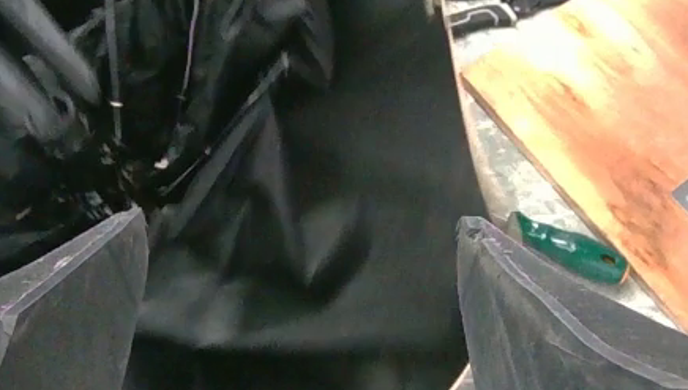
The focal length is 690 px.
For this image, determine the depth of the spot at (11, 40). Give it in inches. No need to be exact. Reply in plain English.
Relative to the camera, the spot at (11, 40) sits at a depth of 8 in.

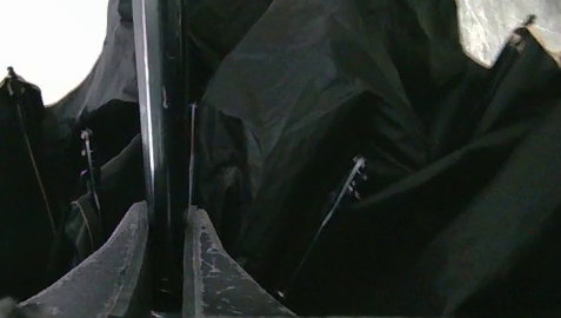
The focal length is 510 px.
For this image, determine the depth of the spot at (433, 312). Give it in inches. No need to be exact. Reply in plain English.
Relative to the camera, the spot at (433, 312) sits at a depth of 8 in.

